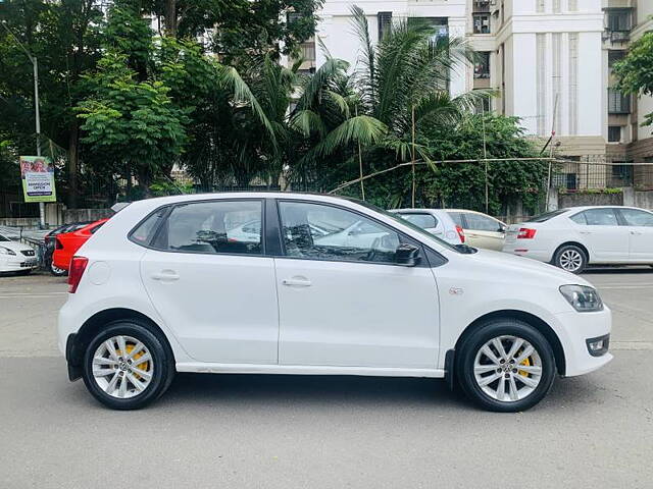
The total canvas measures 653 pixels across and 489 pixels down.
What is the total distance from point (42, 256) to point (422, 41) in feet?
42.5

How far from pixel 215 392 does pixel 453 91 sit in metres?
29.1

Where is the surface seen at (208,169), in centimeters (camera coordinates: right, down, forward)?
(-396, -252, 1950)

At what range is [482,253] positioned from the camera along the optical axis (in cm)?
498

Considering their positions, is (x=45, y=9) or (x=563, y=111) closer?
(x=45, y=9)

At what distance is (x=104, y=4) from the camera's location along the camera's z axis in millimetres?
18812

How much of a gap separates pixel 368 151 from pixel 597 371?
12954 millimetres

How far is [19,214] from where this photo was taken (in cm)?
2177

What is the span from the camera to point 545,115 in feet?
108

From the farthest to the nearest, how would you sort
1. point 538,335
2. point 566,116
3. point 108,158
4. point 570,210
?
point 566,116 > point 108,158 > point 570,210 > point 538,335

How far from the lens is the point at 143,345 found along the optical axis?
4672 millimetres

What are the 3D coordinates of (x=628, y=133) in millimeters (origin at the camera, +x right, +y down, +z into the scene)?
(18894, -6938, 36406)

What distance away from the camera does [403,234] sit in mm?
4613

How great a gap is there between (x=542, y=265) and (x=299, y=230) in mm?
2086

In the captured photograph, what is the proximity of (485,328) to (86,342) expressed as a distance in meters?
3.21

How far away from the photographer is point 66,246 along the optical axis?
46.6 ft

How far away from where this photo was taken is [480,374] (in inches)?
177

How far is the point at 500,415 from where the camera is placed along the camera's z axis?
4.49 m

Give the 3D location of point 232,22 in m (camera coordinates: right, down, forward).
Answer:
(-3.17, -7.45, 19.50)

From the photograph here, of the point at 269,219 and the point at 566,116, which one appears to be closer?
the point at 269,219

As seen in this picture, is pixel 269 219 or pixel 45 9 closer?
pixel 269 219

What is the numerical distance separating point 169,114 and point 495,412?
44.2 feet

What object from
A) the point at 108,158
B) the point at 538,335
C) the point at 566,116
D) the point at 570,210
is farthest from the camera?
the point at 566,116
